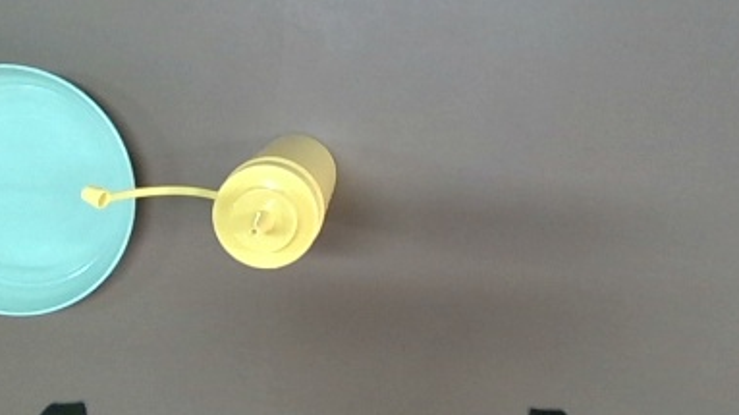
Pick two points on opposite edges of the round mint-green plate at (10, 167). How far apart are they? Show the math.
Actual size ≈ 19.8 cm
Opposite edges: (10, 64), (10, 313)
Size in the image = 313 - 64 = 249 px
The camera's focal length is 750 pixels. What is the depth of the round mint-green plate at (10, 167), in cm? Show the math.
Distance = focal length * actual size / size in the image = 750 * 19.8 / 249 = 59.6 cm
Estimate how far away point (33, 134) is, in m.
0.587
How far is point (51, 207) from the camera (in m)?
0.595
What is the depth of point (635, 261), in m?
0.586
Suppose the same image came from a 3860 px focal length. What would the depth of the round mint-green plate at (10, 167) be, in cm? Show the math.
Distance = focal length * actual size / size in the image = 3860 * 19.8 / 249 = 306.9 cm
